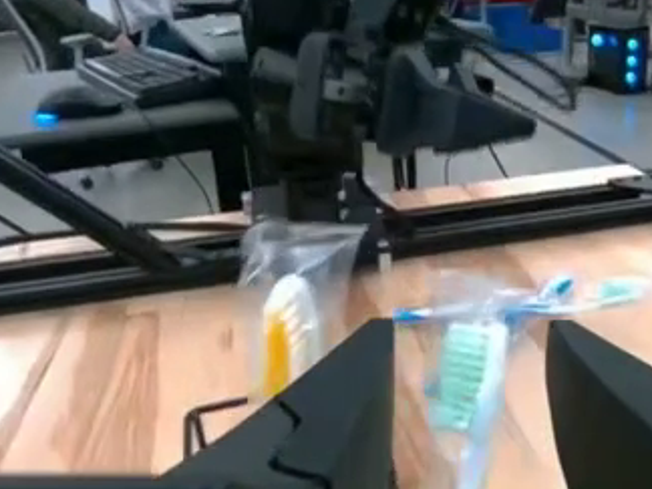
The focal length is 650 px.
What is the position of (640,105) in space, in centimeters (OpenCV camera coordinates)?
(222.4, -98.2, 435.6)

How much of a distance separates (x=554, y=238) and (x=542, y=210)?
0.185ft

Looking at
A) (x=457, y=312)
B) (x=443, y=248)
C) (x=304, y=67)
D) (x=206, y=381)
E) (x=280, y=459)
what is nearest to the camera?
(x=280, y=459)

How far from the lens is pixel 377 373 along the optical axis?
3.34 inches

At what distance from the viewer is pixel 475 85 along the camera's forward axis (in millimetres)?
404

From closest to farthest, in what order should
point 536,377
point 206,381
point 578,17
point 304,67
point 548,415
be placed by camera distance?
point 304,67 → point 548,415 → point 536,377 → point 206,381 → point 578,17

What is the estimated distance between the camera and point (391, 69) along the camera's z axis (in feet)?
1.197

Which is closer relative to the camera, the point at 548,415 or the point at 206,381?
the point at 548,415

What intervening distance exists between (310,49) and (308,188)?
24.4 centimetres

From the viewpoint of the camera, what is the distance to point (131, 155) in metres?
0.968

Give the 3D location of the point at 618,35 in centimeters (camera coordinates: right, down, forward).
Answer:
(213.9, -153.2, 451.4)

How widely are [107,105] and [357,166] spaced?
1.757 feet

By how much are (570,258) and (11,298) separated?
494mm

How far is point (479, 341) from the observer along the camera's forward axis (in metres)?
0.164

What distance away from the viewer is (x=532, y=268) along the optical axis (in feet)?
1.881

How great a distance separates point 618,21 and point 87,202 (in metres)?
4.855

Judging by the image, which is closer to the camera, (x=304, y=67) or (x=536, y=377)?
(x=304, y=67)

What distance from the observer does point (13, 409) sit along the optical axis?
1.533 ft

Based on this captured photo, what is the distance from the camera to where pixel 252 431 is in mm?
69

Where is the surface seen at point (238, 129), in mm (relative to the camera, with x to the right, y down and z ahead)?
(-126, -169, 983)

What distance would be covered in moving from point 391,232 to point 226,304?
0.170 meters

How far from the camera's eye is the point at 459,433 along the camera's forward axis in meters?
0.166

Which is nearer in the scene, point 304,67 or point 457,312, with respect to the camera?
point 304,67
